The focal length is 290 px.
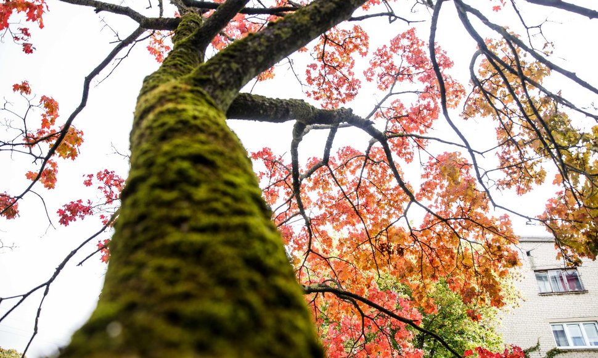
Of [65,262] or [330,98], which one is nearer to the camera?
[65,262]

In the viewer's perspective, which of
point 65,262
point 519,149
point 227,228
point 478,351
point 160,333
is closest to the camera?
point 160,333

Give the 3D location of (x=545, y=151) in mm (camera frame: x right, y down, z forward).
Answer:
(3766, -420, 4500)

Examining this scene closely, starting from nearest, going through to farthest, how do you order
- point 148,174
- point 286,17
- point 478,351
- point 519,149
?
1. point 148,174
2. point 286,17
3. point 519,149
4. point 478,351

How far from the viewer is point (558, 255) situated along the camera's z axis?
161 inches

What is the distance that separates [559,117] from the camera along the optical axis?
13.0 ft

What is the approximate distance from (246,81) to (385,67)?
7316mm

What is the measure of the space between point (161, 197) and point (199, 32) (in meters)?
1.81

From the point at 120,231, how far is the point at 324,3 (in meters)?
1.85

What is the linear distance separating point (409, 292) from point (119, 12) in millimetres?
18444

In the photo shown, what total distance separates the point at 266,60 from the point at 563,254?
189 inches

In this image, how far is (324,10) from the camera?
1.90 m

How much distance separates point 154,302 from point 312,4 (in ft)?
6.53

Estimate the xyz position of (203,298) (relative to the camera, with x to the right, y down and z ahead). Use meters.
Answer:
(-0.18, 0.23, 0.56)

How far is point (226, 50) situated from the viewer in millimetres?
1581

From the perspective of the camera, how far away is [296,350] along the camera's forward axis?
0.55 meters

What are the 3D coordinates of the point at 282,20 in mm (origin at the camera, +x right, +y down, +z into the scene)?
(-100, -976, 1810)

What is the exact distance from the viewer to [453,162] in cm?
541

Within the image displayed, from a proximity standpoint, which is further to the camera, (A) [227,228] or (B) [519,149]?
(B) [519,149]

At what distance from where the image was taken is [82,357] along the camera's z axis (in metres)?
0.48

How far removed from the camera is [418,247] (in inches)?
215

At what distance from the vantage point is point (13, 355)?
897 cm

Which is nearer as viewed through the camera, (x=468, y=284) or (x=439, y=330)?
(x=468, y=284)
